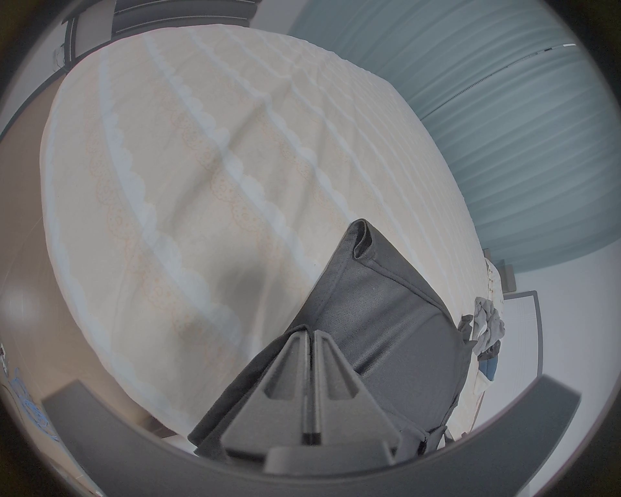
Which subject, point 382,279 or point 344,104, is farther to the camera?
point 344,104

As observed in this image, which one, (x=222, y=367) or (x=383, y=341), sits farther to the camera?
(x=383, y=341)

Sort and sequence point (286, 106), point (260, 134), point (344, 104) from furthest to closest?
1. point (344, 104)
2. point (286, 106)
3. point (260, 134)

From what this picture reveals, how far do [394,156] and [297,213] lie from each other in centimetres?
28.1

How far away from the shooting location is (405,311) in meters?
0.18

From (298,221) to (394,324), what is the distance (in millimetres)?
146

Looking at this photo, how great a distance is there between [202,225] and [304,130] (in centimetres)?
15.8

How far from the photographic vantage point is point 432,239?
0.976 ft

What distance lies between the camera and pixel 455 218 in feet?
1.60

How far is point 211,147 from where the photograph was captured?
0.367 feet

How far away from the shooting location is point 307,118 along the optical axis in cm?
18.1

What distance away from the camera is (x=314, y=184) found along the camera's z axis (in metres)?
0.16

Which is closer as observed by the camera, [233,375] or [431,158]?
[233,375]

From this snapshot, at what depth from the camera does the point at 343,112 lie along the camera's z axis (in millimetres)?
235

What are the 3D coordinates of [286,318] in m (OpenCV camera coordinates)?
(-0.017, 0.052, 0.118)

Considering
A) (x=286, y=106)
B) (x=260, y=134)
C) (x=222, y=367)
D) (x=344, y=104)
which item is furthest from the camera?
(x=344, y=104)

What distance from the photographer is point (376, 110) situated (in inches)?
13.27

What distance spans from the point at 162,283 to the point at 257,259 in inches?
2.60

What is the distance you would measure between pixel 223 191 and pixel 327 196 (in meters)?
0.10

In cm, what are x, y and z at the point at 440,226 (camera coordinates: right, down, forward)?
(32.1, -5.5, 34.7)

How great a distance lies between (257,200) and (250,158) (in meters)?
0.04

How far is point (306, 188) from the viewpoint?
155 millimetres

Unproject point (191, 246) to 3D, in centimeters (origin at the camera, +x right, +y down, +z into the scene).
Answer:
(-7.7, -0.2, 9.5)
